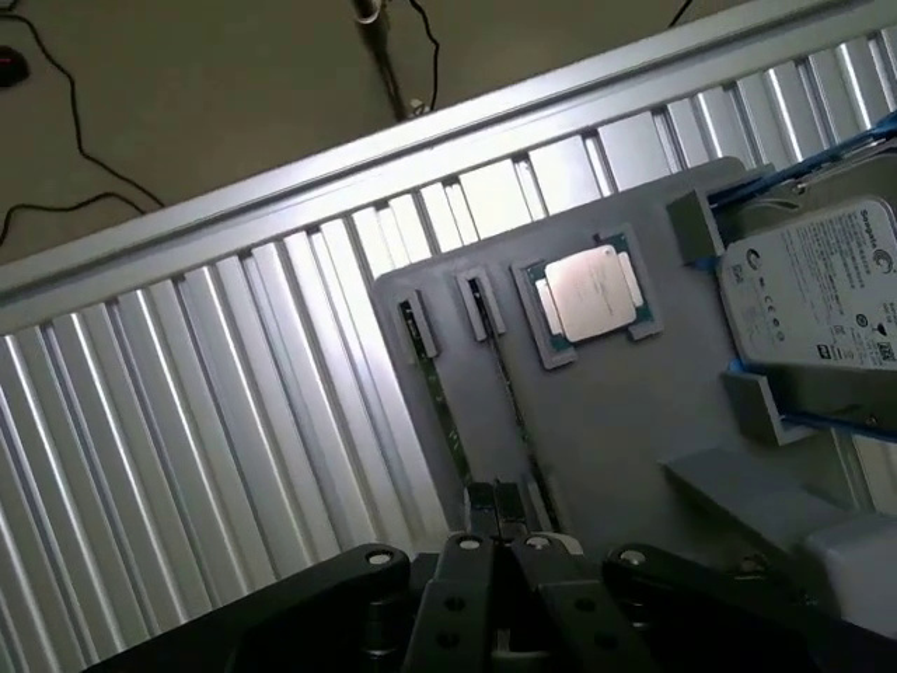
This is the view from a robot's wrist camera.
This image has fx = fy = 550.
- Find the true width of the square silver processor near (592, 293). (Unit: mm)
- Best guess: 37 mm.
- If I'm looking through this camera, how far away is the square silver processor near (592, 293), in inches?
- Close to 10.9 in.
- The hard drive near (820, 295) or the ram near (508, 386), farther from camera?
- That would be the ram.
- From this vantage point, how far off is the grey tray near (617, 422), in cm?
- Maybe 29.1 cm.
